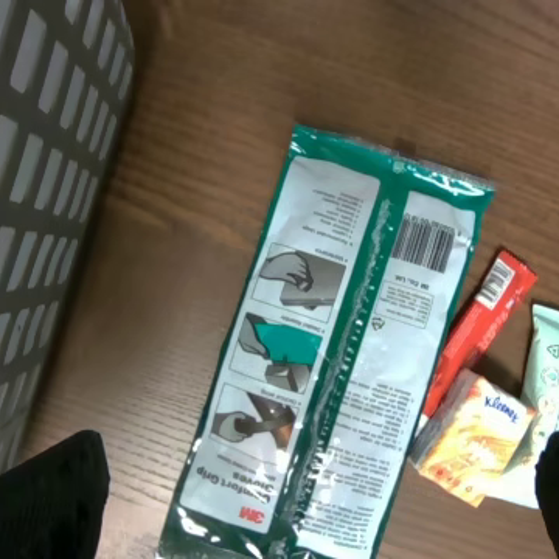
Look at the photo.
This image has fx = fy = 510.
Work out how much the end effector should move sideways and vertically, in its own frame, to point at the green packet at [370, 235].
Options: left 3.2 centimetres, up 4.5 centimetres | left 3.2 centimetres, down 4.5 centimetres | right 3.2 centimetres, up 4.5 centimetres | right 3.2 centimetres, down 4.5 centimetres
right 3.2 centimetres, down 4.5 centimetres
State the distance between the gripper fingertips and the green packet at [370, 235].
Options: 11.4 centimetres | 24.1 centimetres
24.1 centimetres
